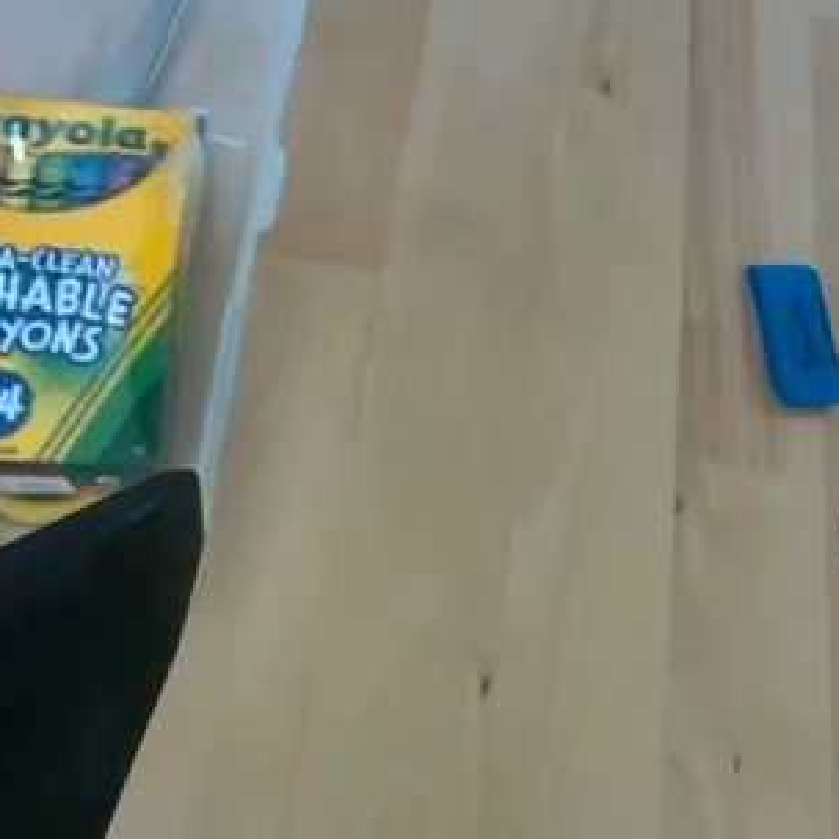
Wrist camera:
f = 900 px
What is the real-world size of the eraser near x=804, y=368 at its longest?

4.8 centimeters

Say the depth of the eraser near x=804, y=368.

27.6 centimeters

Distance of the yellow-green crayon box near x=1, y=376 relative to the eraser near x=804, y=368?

22.5 centimeters

